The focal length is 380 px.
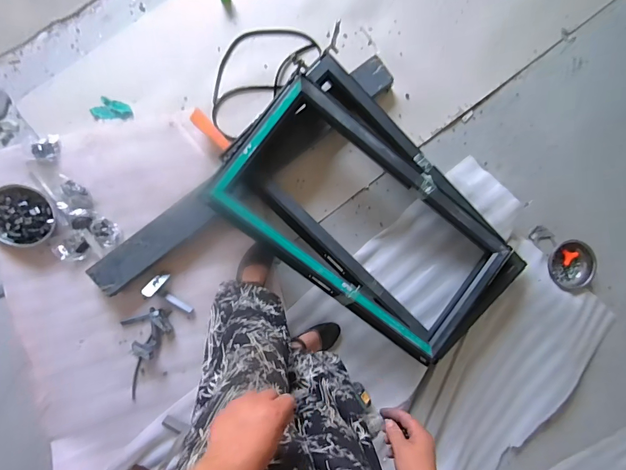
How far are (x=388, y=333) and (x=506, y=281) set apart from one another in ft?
1.584

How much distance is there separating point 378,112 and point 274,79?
36.4 centimetres

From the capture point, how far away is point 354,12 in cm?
133.1

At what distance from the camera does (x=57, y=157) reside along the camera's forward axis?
48.72 inches

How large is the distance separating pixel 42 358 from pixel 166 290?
41.7 centimetres

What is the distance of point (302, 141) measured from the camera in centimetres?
127.4

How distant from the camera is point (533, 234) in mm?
1371

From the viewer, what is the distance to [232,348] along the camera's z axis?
0.828 m

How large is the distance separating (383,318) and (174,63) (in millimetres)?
1050

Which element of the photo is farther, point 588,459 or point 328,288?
point 588,459

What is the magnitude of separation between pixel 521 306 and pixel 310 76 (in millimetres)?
1110

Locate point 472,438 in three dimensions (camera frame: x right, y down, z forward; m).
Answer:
(0.617, 0.786, 1.357)

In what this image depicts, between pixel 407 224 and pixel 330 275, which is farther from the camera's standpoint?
pixel 407 224

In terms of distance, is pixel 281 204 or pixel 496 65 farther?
pixel 496 65

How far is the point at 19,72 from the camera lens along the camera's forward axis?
1.265 metres

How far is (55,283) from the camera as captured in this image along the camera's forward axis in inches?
49.06

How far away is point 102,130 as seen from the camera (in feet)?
4.159

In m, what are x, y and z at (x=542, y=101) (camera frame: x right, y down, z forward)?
(0.881, -0.509, 1.384)

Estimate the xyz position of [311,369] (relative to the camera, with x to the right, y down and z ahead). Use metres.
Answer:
(0.001, 0.363, 0.998)

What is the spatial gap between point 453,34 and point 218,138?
90.7 centimetres

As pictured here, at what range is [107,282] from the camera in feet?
3.927
